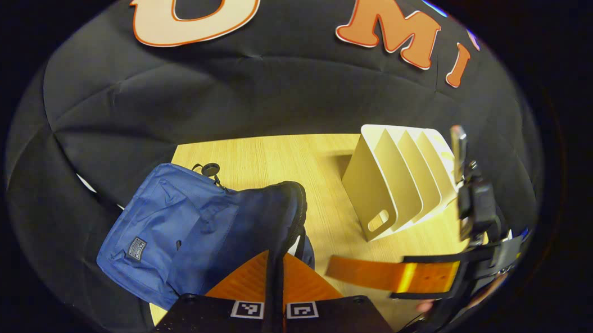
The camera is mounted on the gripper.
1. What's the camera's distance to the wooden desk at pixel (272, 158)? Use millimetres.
about 546 mm
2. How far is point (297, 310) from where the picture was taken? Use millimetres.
about 56 mm
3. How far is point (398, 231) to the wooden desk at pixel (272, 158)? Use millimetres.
about 445 mm
